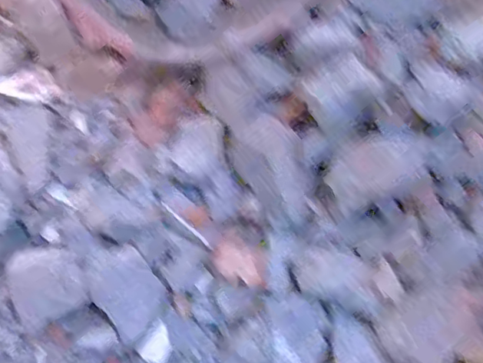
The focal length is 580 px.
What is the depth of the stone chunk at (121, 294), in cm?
48.7
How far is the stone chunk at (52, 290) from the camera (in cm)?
48.9
